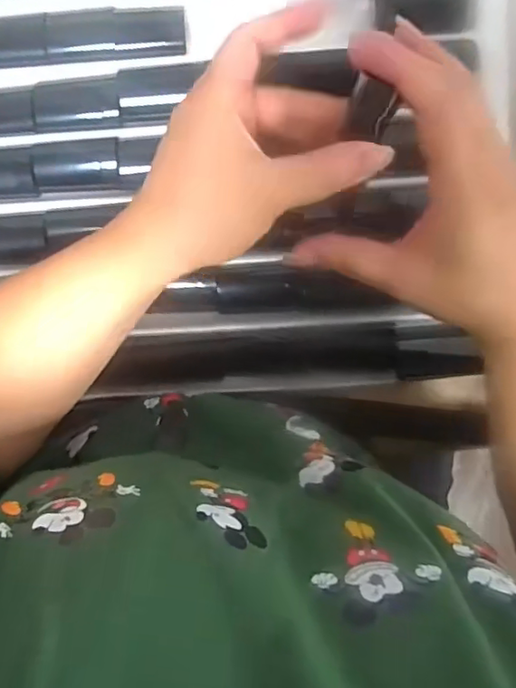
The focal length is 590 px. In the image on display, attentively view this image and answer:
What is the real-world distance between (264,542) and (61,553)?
3.34 inches

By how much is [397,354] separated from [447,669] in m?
0.213

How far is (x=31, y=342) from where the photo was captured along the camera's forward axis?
273mm

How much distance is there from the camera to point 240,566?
23.4cm

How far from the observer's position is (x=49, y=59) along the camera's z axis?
0.369 metres

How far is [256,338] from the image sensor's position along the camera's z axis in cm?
41.1

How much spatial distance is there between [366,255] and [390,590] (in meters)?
0.148

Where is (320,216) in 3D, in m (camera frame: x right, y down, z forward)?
(0.039, -0.084, 0.389)

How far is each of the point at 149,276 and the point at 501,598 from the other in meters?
0.201

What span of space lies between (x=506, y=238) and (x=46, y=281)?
0.214 meters

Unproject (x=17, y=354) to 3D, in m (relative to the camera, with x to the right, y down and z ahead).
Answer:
(-0.116, 0.005, 0.273)

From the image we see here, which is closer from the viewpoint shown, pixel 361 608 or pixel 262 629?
pixel 262 629

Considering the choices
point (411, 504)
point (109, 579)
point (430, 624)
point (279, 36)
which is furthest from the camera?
point (411, 504)

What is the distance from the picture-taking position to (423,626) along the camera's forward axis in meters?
0.238

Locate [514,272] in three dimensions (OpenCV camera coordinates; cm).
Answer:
(11.3, -3.3, 27.8)

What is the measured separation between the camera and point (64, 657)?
184mm

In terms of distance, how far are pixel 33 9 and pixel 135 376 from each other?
0.832 feet

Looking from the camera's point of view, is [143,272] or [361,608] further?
[143,272]

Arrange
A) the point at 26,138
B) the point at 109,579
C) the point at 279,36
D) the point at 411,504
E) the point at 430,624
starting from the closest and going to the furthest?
the point at 109,579
the point at 430,624
the point at 279,36
the point at 411,504
the point at 26,138

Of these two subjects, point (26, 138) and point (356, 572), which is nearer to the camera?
point (356, 572)

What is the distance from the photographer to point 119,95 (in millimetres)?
378

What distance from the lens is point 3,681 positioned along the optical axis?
6.77 inches

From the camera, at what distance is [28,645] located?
0.184 m
